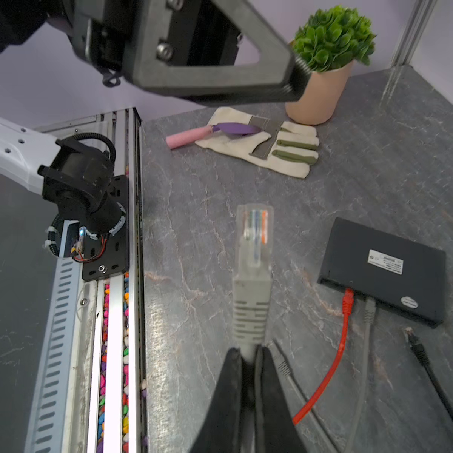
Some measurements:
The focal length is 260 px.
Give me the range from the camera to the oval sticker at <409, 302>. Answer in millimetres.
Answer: 337 millimeters.
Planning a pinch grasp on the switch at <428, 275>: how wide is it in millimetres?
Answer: 105 millimeters.
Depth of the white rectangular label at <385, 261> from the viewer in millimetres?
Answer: 368 millimeters.
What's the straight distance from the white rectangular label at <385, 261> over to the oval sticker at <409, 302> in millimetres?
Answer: 57 millimeters.
